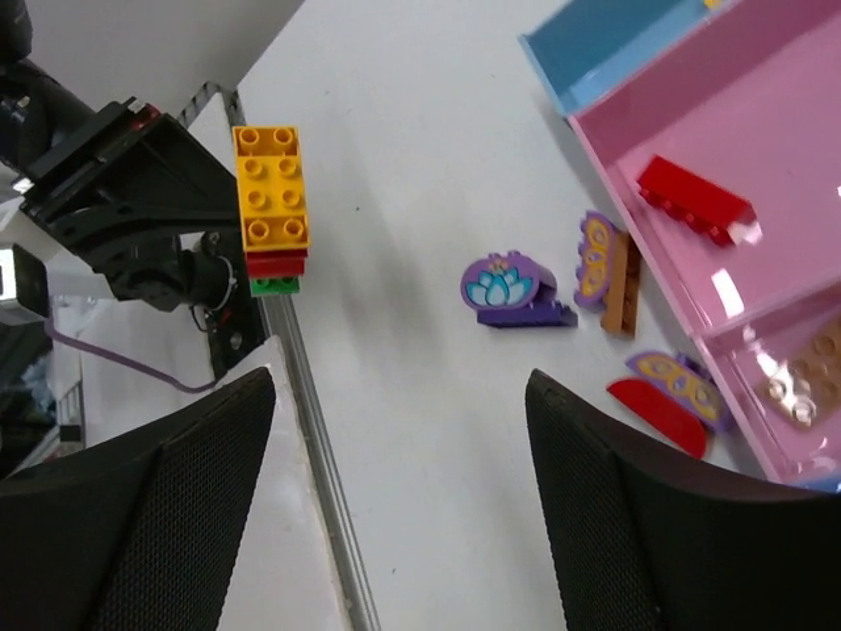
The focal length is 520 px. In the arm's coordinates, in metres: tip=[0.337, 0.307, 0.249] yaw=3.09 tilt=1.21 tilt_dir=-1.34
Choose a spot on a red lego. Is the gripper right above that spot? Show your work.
Red lego: at (716, 213)
Spot straight below the gripper: (624, 416)
Gap right in the image ≈ 0.069 m
Gap up in the image ≈ 0.109 m
Image right, in the arm's axes = (cos(yaw), sin(yaw)) = (cos(3.09), sin(3.09)) = (-0.999, 0.052)
Image up, in the arm's axes = (-sin(yaw), cos(yaw)) = (-0.052, -0.999)
Move = gap right × image right + gap up × image up = 0.069 × (-0.999, 0.052) + 0.109 × (-0.052, -0.999) = (-0.075, -0.105) m
Goal = tip + move = (0.337, 0.307) + (-0.075, -0.105) = (0.262, 0.202) m
Distance to move = √((-0.075)² + (-0.105)²) = 0.129 m
Lined up (within 0.02 m)? 0.129 ≥ 0.02, so no
